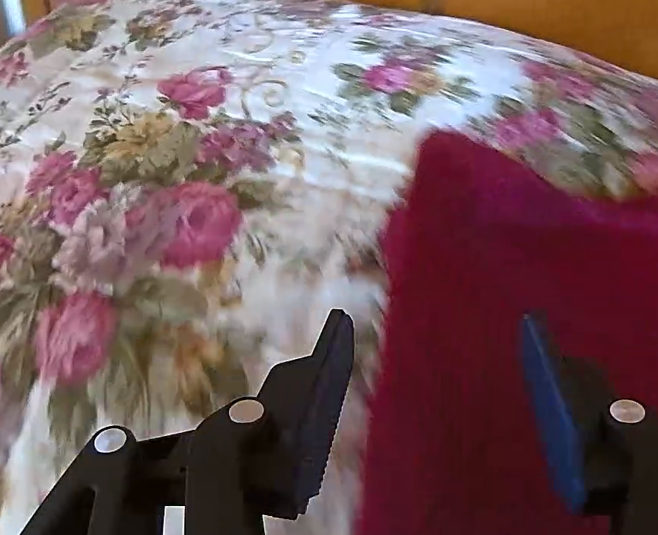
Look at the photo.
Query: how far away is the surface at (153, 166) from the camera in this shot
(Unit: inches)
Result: approximately 10.6 in
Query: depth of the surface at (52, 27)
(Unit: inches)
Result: approximately 14.1 in
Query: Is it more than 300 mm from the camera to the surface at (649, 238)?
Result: no
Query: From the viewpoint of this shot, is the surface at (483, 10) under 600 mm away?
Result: yes
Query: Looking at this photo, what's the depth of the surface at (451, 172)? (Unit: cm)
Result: approximately 20.8 cm
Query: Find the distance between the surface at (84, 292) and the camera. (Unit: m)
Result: approximately 0.212 m
